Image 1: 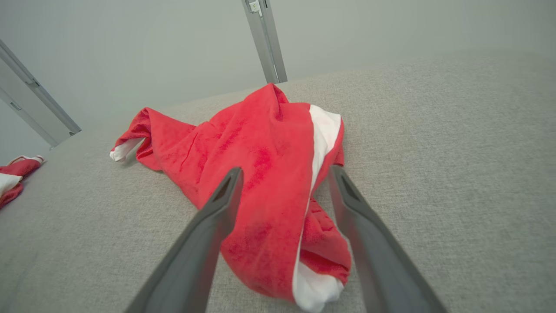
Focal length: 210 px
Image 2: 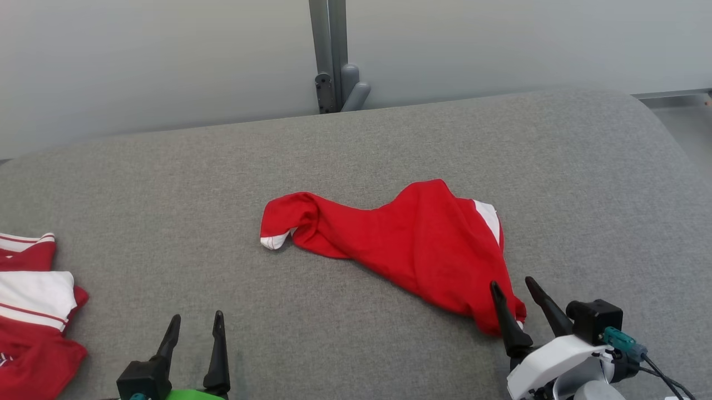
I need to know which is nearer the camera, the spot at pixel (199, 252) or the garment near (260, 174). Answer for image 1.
Looks like the spot at pixel (199, 252).
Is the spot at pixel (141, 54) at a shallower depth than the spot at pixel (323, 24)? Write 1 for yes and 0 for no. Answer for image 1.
0
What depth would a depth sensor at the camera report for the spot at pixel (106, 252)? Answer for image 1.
I'd estimate 20.5 centimetres.
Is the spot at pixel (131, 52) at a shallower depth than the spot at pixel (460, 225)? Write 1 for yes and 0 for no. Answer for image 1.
0
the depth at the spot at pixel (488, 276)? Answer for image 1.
I'd estimate 12.2 centimetres.
